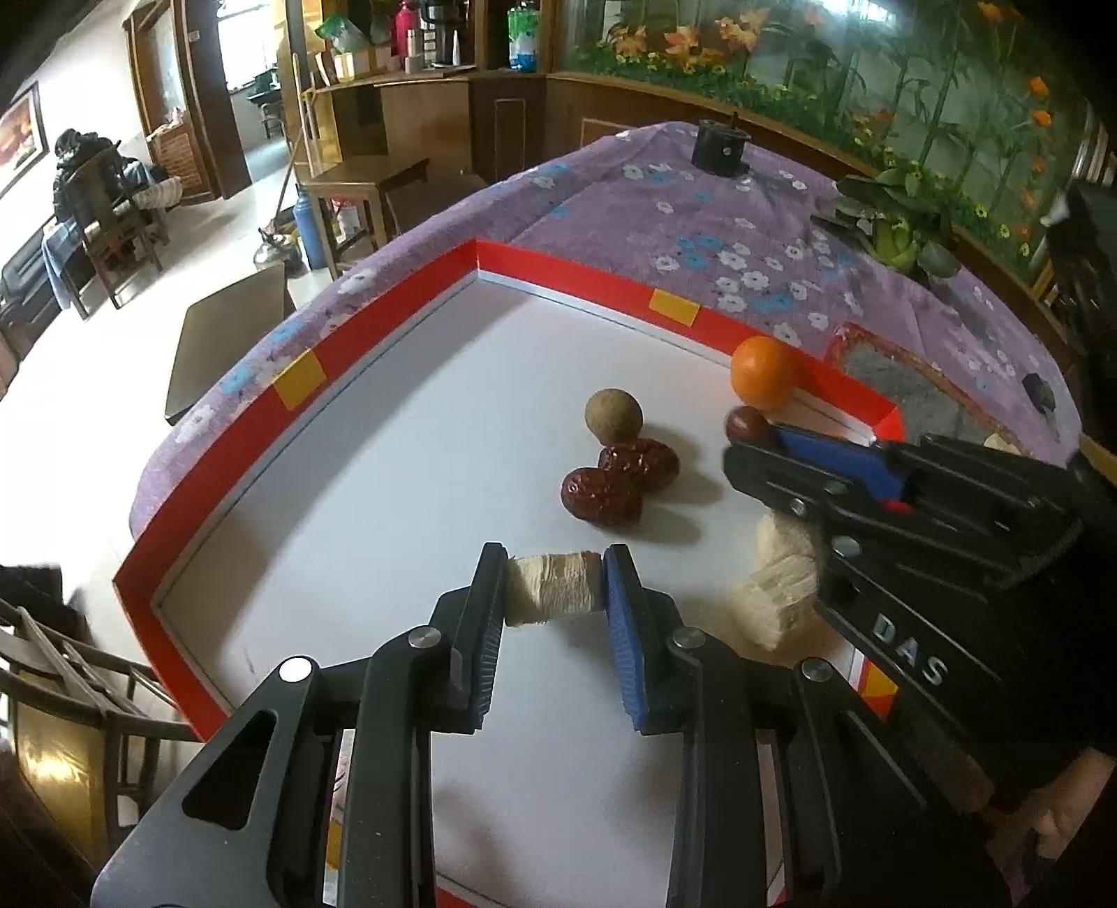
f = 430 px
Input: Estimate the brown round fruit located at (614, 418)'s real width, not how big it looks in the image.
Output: 2.1 centimeters.
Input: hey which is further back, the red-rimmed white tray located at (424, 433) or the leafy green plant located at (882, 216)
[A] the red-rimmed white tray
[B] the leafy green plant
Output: B
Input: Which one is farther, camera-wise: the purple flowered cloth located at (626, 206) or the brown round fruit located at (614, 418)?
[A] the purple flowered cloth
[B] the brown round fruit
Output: A
